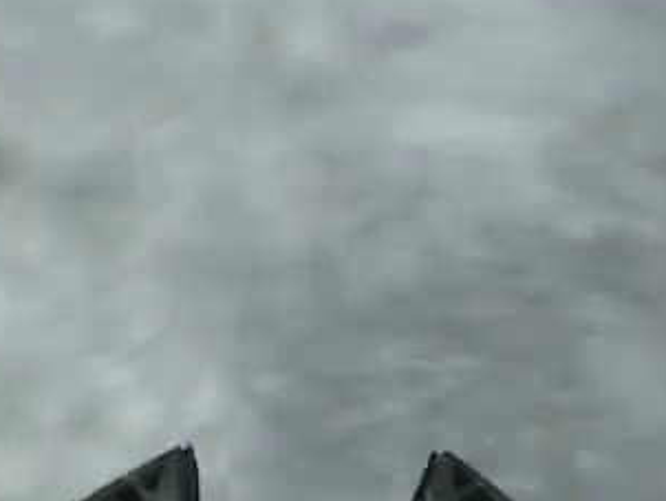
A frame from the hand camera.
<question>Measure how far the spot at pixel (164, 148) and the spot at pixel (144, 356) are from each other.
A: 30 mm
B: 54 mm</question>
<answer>A: 30 mm</answer>
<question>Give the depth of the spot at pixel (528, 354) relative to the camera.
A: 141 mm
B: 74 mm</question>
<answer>A: 141 mm</answer>
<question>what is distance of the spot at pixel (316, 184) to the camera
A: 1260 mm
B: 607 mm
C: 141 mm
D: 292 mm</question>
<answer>C: 141 mm</answer>
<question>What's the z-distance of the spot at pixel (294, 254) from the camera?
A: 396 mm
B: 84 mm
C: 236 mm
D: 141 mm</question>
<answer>D: 141 mm</answer>
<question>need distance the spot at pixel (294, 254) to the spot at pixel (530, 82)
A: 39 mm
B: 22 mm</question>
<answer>A: 39 mm</answer>
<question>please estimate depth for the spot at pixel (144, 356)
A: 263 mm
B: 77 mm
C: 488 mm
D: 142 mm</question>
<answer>D: 142 mm</answer>
